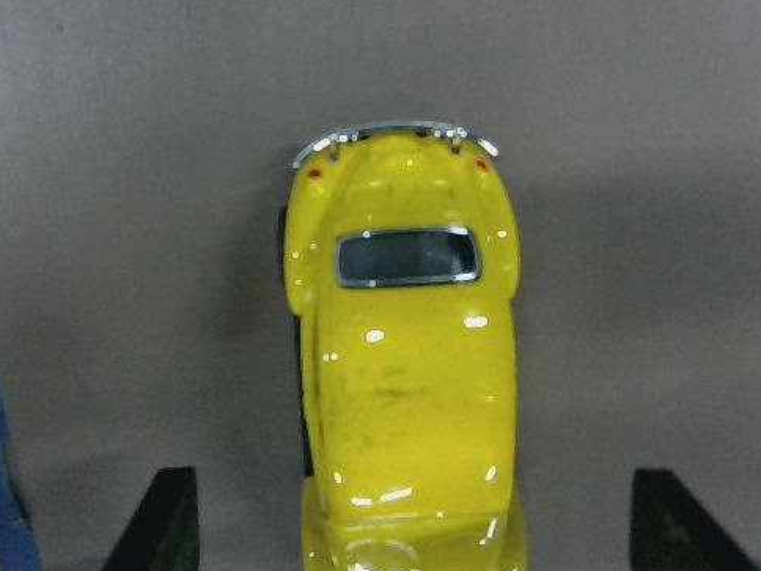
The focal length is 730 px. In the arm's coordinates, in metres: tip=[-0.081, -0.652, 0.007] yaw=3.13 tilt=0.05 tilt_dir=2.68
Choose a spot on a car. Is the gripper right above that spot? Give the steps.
Car: at (398, 239)
Where the gripper would land: (408, 489)
Gap right in the picture ~ -0.004 m
Gap up in the picture ~ 0.059 m
Picture right, in the arm's axes = (cos(yaw), sin(yaw)) = (cos(3.13), sin(3.13)) = (-1.000, 0.012)
Picture up, in the arm's axes = (-sin(yaw), cos(yaw)) = (-0.012, -1.000)
Move = gap right * picture right + gap up * picture up = -0.004 * (-1.000, 0.012) + 0.059 * (-0.012, -1.000) = (0.003, -0.059) m
Goal = tip + move = (-0.081, -0.652) + (0.003, -0.059) = (-0.078, -0.711) m
Length of the move = sqrt(0.003**2 + (-0.059)**2) = 0.059 m
Lined up (within 0.02 m)? 0.059 >= 0.02, so no
